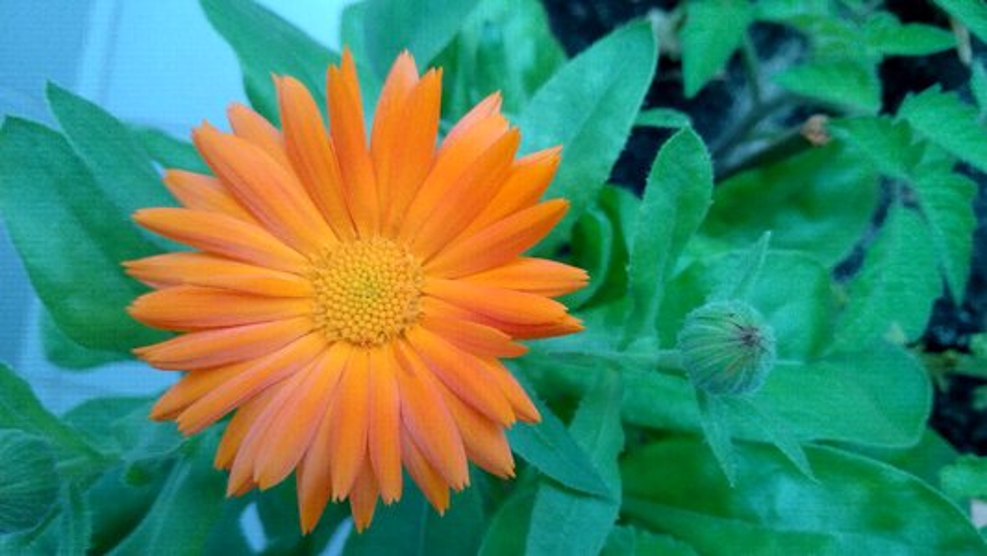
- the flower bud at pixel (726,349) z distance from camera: 0.21 m
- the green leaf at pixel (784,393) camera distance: 0.28 m
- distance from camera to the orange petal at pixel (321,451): 0.21 m
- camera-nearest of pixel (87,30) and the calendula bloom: the calendula bloom
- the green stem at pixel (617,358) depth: 0.25 m
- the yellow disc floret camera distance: 0.23 m
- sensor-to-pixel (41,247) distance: 0.25 m
